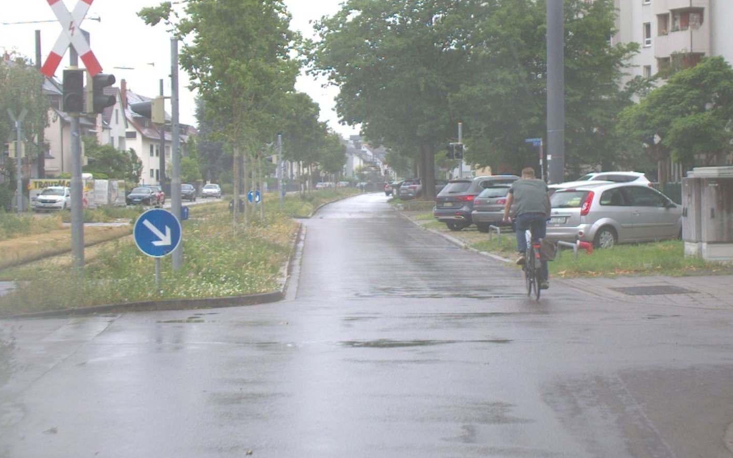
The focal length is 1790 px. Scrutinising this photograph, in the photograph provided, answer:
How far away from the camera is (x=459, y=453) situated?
33.8 ft

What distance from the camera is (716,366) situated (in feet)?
48.9

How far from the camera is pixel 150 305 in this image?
21295 millimetres

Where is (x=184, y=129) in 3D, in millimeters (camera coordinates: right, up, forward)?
(-2280, 1242, 22314)

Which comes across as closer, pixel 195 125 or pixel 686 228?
pixel 195 125

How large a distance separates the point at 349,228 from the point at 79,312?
11.6 feet

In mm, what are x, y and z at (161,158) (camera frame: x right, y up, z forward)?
(-2582, 880, 22469)

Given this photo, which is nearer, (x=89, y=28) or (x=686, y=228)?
(x=89, y=28)

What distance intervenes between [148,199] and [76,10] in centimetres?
270

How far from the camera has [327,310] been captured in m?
21.3

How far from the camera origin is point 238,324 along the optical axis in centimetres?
2251

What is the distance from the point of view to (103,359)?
22363 millimetres

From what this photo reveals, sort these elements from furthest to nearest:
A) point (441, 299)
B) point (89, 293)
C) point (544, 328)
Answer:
point (441, 299), point (89, 293), point (544, 328)

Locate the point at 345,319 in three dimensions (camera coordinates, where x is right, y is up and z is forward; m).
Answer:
(-0.26, -1.11, 21.96)

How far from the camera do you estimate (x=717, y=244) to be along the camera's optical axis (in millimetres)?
30533

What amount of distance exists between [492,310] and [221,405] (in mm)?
3543

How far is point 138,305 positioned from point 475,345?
5.77 m

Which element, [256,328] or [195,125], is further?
[195,125]

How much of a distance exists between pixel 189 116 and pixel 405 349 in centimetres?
1142

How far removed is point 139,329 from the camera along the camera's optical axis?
888 inches

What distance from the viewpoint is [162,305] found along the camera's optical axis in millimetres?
21448

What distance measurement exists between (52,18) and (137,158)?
209 centimetres

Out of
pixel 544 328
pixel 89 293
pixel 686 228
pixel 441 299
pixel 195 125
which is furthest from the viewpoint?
pixel 686 228
